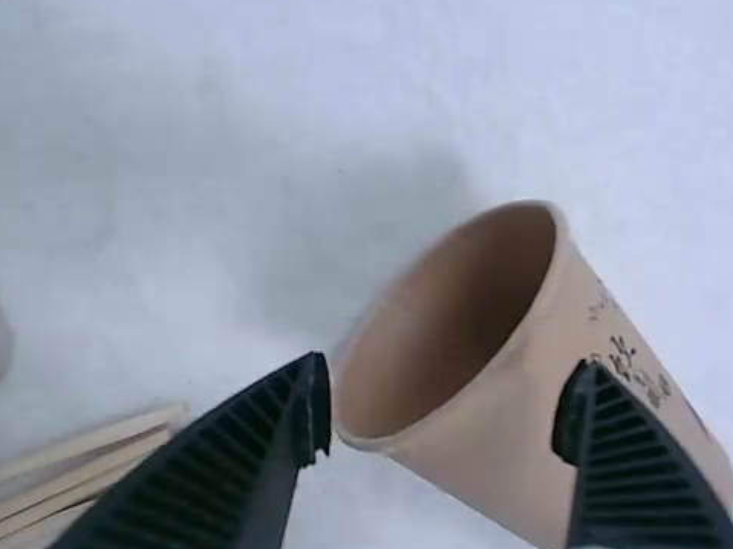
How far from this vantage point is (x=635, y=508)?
0.288 feet

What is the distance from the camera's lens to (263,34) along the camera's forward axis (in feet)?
0.622

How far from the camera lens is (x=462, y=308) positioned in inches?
7.99

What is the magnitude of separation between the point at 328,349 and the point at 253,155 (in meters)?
0.063

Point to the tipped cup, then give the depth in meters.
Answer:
(462, 312), 0.204 meters

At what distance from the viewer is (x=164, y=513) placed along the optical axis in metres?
0.091

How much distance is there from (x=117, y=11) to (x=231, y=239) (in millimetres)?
69

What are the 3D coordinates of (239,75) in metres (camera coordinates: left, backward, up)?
(0.035, -0.193, 0.055)

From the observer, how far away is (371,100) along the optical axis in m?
0.193

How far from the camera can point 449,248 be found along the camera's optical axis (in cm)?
19.6

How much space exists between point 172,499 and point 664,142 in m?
0.161

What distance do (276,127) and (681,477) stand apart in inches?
5.58

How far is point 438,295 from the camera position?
7.96 inches

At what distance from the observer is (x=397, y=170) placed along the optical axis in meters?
0.198

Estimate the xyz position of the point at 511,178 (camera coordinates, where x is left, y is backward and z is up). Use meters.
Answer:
(-0.042, -0.197, 0.028)
